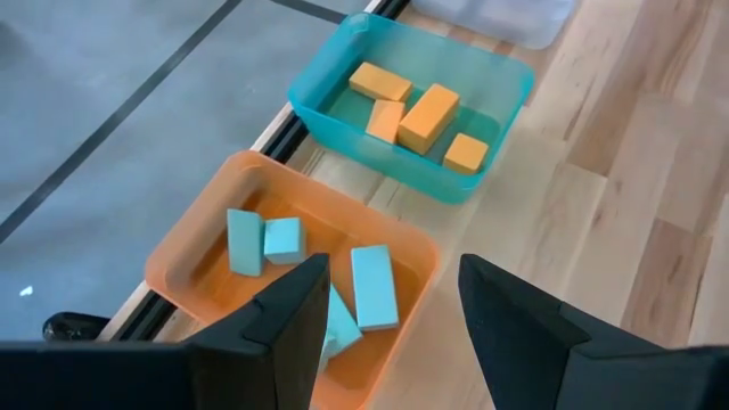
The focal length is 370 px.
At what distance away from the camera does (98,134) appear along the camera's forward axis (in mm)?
1543

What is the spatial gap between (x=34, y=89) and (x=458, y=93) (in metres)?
2.118

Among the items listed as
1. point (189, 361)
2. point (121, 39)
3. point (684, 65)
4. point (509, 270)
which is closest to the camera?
point (189, 361)

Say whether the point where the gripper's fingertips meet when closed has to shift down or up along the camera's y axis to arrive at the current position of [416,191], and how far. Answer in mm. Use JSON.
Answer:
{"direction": "up", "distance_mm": 34}

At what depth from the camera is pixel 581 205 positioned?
1.053ft

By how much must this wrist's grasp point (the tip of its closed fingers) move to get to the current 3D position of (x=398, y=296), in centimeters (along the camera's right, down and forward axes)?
(1.5, 5.4, 19.5)

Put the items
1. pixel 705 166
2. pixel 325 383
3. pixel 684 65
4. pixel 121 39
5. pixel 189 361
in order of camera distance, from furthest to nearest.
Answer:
1. pixel 121 39
2. pixel 684 65
3. pixel 705 166
4. pixel 325 383
5. pixel 189 361

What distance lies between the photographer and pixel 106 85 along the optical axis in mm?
1662

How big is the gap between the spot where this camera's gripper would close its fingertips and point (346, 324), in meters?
0.185

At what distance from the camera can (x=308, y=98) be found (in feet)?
1.158

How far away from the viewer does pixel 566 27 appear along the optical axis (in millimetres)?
410

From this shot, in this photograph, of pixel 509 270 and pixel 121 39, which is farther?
pixel 121 39

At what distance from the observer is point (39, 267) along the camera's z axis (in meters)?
1.312

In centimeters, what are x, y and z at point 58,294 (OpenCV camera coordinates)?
(-106.7, 29.7, 126.2)

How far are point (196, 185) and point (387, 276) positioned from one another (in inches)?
51.84

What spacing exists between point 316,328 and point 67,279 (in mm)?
1599

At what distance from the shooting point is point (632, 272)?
0.959 feet

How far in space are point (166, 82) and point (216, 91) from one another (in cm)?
25.7

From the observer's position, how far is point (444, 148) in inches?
14.02

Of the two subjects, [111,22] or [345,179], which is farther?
[111,22]

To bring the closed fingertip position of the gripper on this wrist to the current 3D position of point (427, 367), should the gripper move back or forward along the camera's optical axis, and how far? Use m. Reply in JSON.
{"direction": "forward", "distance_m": 0.169}

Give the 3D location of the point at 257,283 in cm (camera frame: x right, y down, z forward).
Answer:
(-9.4, 6.4, 31.7)

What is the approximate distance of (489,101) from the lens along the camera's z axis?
0.367 metres

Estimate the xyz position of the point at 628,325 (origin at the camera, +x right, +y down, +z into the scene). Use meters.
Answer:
(0.198, 0.088, 0.277)

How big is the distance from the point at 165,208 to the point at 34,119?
84.9 centimetres

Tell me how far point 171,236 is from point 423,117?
0.768ft

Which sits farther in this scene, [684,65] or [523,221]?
[684,65]
